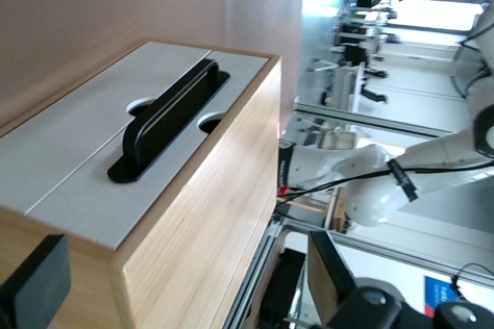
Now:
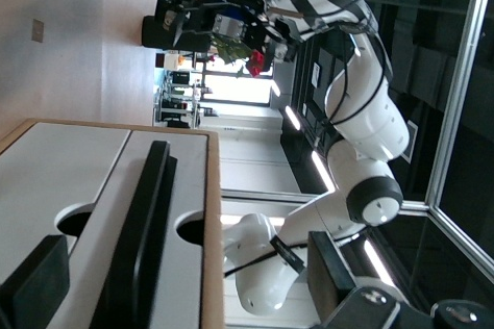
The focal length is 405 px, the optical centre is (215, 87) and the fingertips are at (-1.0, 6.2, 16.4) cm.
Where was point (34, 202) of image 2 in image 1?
[122, 94]
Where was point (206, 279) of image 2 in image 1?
[197, 153]
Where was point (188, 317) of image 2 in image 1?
[173, 169]
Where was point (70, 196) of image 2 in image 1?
[143, 92]
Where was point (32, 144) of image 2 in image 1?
[139, 56]
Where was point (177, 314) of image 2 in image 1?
[167, 167]
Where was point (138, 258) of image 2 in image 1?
[143, 127]
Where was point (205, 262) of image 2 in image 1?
[203, 144]
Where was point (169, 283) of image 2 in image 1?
[172, 151]
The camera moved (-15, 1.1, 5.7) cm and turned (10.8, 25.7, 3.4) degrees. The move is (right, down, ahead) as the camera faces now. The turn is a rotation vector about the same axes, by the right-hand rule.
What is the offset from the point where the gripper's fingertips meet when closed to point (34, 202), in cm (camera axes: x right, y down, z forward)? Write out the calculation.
In image 1: (122, 94)
Lens distortion: small
Without the rotation = (122, 94) rotated by (-10.8, -25.7, -3.4) degrees = (-112, 198)
Disparity in x = -112 - 34 = -146 px
Pixels from centre = -112 - 215 = -327 px
Depth = (focal length * move right - pixels from centre * move ahead) / disparity = (405 * (-15) - (-327) * 5.7) / (-146) = (-6075 - (-1863.9)) / (-146) = -4211.1 / (-146) = 28.8 cm
Right of the camera = (x - centre x) * depth / focal length = (34 - 215) * 28.8 / 405 = -12.9 cm
Down from the camera = (y - centre y) * depth / focal length = (202 - 87) * 28.8 / 405 = 8.2 cm
From the fingertips = (right, down, depth) - fingertips = (-12.9, 8.2, 28.8) - (-1.0, 6.2, 16.4) = (-11.9, 2.0, 12.4) cm
Would closing now pinch that exact spot? no
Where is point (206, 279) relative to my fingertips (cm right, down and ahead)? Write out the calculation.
In image 1: (197, 153)
Lens distortion: small
Without the rotation = (197, 153) rotated by (-10.8, -25.7, -3.4) degrees = (-2, 259)
Disparity in x = -2 - 206 = -208 px
Pixels from centre = -2 - 215 = -217 px
Depth = (focal length * move right - pixels from centre * move ahead) / disparity = (405 * (-15) - (-217) * 5.7) / (-208) = (-6075 - (-1236.9)) / (-208) = -4838.1 / (-208) = 23.3 cm
Right of the camera = (x - centre x) * depth / focal length = (206 - 215) * 23.3 / 405 = -0.5 cm
Down from the camera = (y - centre y) * depth / focal length = (279 - 87) * 23.3 / 405 = 11.0 cm
From the fingertips = (right, down, depth) - fingertips = (-0.5, 11.0, 23.3) - (-1.0, 6.2, 16.4) = (0.5, 4.8, 6.9) cm
Would closing now pinch that exact spot? no
